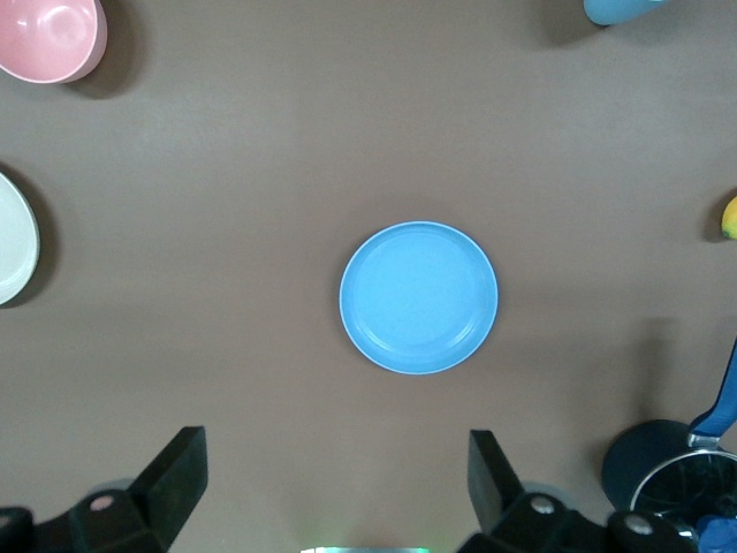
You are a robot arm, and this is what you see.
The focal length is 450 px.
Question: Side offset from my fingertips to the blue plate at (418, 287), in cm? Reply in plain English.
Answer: 7.6 centimetres right, more or less.

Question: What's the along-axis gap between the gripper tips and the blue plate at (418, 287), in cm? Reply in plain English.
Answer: Looks like 41.6 centimetres.

